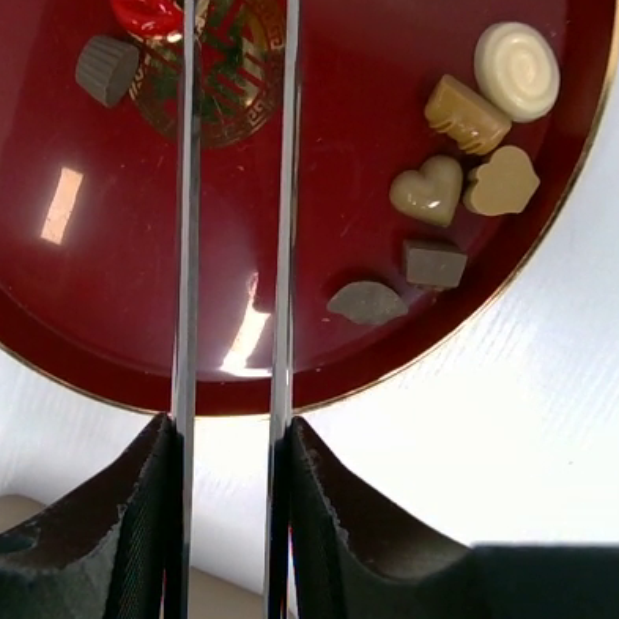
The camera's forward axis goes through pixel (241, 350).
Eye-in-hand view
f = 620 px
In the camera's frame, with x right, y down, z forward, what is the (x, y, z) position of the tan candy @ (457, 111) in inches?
(3.2, -3.5, 9.0)
